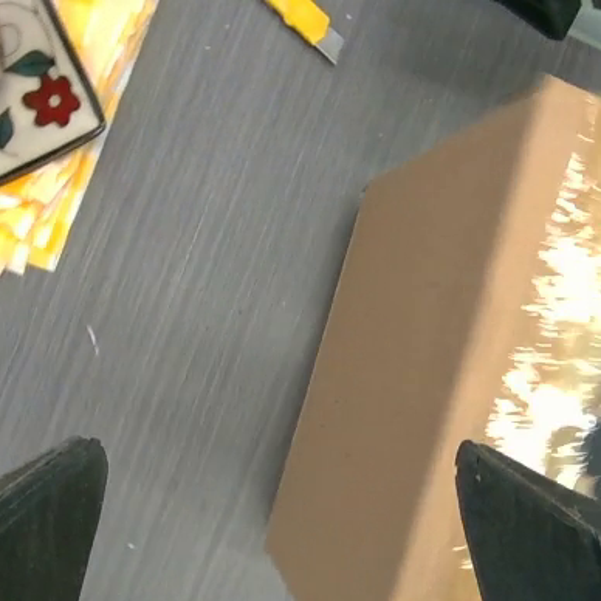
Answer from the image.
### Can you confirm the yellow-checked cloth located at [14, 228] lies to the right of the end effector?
No

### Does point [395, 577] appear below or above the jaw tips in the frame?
Below

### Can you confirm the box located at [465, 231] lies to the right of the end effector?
Yes

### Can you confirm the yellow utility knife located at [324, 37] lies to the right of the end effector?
Yes

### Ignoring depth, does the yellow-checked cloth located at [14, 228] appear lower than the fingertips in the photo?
No

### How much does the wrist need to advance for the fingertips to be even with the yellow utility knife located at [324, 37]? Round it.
40 centimeters

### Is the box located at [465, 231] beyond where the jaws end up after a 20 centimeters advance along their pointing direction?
No

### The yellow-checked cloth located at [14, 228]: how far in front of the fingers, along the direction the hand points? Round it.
29 centimeters

